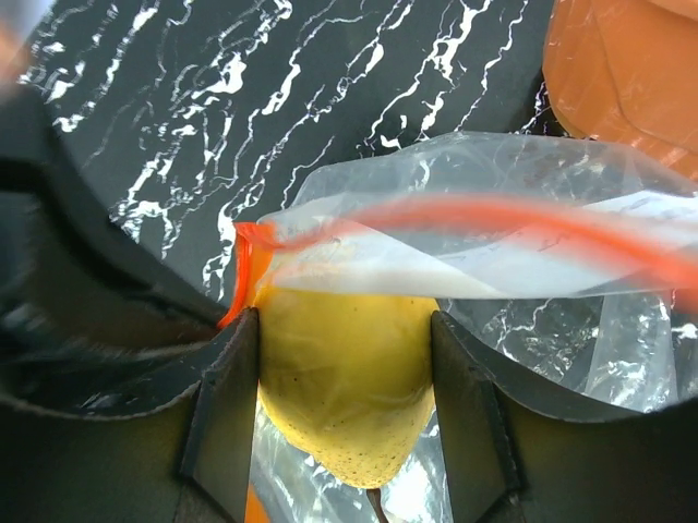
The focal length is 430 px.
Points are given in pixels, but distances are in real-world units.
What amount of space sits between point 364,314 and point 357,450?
0.044 meters

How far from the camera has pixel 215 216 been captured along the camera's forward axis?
1.188 ft

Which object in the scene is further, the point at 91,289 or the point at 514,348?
the point at 514,348

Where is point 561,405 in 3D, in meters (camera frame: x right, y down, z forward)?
(0.034, 0.023, 0.069)

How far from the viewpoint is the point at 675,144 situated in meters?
0.234

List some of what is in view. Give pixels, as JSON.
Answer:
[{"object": "clear bag wall", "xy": [546, 262]}]

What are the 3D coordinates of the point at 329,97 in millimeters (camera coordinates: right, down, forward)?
(-20, -141, 357)

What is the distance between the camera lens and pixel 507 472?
0.071 meters

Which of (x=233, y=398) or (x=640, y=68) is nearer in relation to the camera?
(x=233, y=398)

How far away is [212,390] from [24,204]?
0.153 feet

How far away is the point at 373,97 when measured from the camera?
349 millimetres

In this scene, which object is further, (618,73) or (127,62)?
(127,62)

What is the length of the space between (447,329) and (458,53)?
29.2cm

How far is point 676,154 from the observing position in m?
0.241

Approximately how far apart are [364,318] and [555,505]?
0.074m

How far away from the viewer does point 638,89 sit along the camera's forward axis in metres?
0.211

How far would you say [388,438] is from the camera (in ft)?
0.439

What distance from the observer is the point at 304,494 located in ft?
1.020
